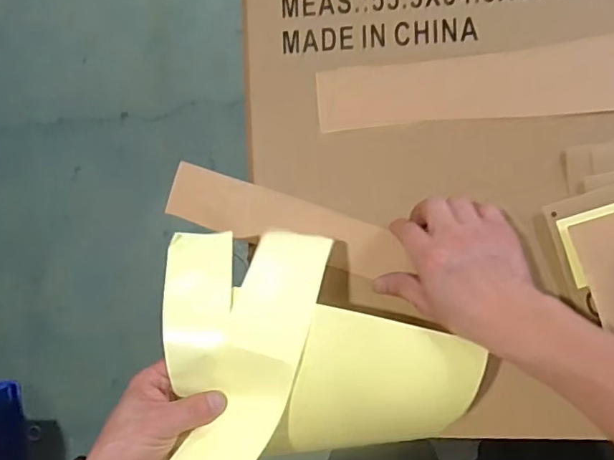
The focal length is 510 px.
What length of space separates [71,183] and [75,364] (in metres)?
0.48

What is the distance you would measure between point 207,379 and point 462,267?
0.698 ft

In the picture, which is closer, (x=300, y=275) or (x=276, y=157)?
(x=300, y=275)

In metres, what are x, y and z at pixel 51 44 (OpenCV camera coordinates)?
(-0.667, -0.479, 1.353)

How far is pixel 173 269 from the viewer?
1.369 ft

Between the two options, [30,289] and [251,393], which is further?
[30,289]

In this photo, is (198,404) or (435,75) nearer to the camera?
(198,404)

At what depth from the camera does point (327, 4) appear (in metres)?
0.48

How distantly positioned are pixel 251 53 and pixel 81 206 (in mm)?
1040

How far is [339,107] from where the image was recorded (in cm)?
47.2

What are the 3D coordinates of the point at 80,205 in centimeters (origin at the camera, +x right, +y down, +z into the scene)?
(-60.3, -6.3, 136.3)

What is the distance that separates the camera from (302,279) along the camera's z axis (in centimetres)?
41.1

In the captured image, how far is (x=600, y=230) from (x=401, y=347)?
195mm

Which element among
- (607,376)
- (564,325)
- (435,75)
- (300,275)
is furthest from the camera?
(435,75)

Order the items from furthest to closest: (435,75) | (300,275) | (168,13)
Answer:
(168,13) → (435,75) → (300,275)

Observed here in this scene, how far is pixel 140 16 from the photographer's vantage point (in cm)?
133.5

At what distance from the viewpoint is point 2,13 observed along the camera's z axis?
55.28 inches

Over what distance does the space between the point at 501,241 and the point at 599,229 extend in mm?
105

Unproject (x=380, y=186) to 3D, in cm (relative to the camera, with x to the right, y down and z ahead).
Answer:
(6.8, -3.9, 47.9)

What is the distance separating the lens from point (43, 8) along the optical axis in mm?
1383

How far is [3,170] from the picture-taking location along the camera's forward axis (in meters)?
1.36

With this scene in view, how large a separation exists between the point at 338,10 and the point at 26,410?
1319mm

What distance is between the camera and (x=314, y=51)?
478mm
